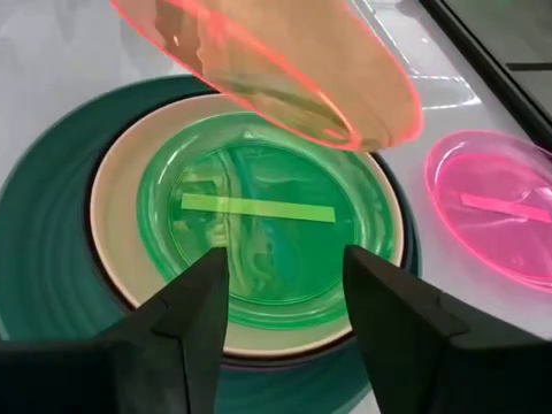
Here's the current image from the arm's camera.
Of the dark green plate at 40,248 and the peach plate at 115,189, the object with the smaller distance to the gripper's fingertips is the peach plate.
Relative to the pink plate at 512,219, the gripper is on the left.
Since the pink plate at 512,219 won't move, the small light green plate at 259,224 must go to the right in the image to meet it.
